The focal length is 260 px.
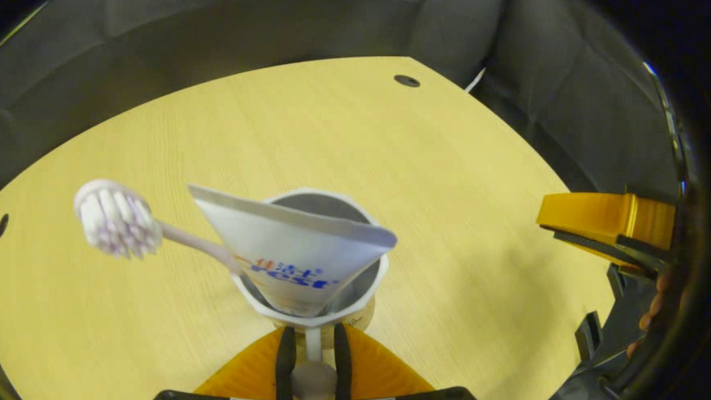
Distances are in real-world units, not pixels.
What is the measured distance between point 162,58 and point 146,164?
0.284m

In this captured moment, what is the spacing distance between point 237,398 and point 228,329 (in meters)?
0.148

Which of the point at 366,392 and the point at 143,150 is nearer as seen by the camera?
the point at 366,392

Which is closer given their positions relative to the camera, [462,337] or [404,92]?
[462,337]

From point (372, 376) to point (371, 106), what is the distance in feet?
1.336

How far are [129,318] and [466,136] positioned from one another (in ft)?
1.746

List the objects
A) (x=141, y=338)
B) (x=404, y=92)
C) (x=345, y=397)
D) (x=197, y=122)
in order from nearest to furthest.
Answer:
(x=345, y=397) < (x=141, y=338) < (x=197, y=122) < (x=404, y=92)

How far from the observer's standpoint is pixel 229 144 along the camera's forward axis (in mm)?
296

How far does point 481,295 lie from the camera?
233 millimetres

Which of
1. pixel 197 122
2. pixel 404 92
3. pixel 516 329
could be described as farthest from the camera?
pixel 404 92

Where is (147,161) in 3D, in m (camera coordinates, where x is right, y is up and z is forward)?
(-0.272, 0.066, 0.258)

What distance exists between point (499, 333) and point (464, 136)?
1.089ft

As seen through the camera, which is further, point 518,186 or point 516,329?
point 518,186

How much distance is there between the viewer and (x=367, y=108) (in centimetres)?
39.2

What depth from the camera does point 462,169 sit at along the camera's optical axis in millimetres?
340

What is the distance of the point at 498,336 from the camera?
0.680 feet

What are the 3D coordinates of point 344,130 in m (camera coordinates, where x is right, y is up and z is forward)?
(-0.012, 0.110, 0.346)

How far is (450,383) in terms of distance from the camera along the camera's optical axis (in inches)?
6.72

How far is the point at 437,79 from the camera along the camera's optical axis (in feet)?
1.749

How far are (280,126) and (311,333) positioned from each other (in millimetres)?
303

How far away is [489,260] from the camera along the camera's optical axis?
26.0cm

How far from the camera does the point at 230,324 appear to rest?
0.173 m

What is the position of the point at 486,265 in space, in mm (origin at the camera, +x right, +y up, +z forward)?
(152, -79, 256)
